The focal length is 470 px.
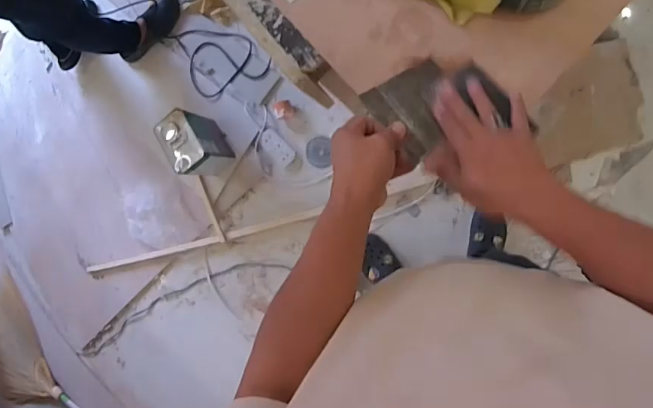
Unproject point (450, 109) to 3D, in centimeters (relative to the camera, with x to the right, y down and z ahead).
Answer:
(14.1, -10.7, 50.9)

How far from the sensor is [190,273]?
1470 millimetres

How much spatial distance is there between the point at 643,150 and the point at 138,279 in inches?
67.38

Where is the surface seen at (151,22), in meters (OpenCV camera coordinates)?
(-0.605, -0.553, 1.370)

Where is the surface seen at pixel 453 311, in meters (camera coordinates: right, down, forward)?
(0.097, 0.088, 0.357)

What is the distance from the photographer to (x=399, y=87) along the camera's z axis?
531mm

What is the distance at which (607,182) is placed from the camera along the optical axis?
1240 millimetres

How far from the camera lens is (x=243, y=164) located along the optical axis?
1406 millimetres

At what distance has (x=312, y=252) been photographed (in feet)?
1.440

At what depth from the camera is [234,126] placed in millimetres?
1381

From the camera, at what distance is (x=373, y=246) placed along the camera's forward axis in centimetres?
133.8

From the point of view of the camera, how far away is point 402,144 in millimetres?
523

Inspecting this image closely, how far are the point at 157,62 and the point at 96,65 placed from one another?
26.5 cm

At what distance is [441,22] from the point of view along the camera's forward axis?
1.685 feet
